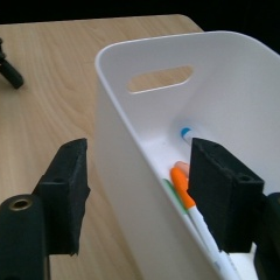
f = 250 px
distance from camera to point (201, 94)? The scene depth at point (201, 94) is 0.318 m.
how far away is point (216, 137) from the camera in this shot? The scene depth at point (216, 137) is 0.342 m.
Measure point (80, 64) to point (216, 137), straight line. The real-world distance between point (80, 64) and point (216, 137) is approximately 0.253 m.
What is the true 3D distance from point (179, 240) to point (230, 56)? The distance separating point (179, 240) and point (230, 56) is roughly 0.219 m.
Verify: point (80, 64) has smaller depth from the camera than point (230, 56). No.
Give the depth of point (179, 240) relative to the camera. Along the camera's viewing axis, point (179, 240) is 0.138 m out.
